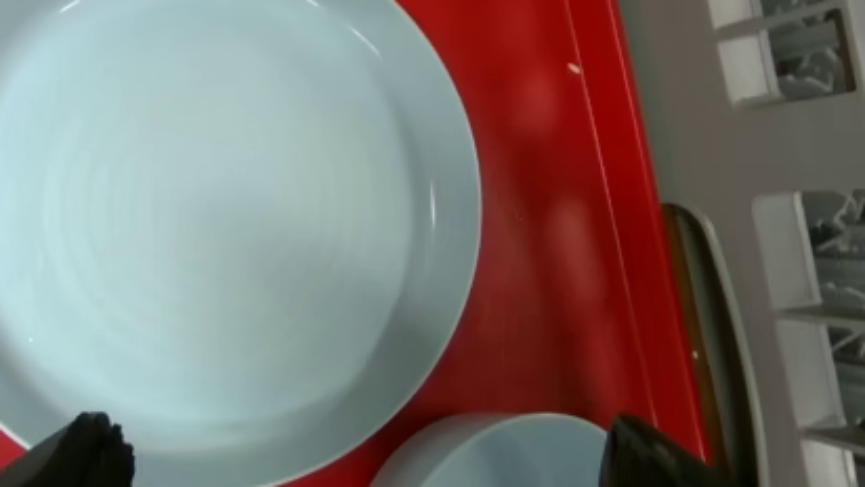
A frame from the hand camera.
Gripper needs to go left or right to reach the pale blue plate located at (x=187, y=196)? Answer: To line up with the pale blue plate located at (x=187, y=196), the gripper must shift left.
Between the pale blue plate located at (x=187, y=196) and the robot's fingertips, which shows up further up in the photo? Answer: In the photo, the pale blue plate located at (x=187, y=196) appears further up.
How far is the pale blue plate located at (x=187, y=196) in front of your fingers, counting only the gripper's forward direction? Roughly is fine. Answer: Along where the gripper points, the separation between its tips and the pale blue plate located at (x=187, y=196) is 5 in.
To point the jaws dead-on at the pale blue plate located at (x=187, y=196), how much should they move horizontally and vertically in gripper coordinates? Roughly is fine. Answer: The sideways and vertical offset from the gripper's axis to the pale blue plate located at (x=187, y=196) is 2 in to the left and 1 in down.
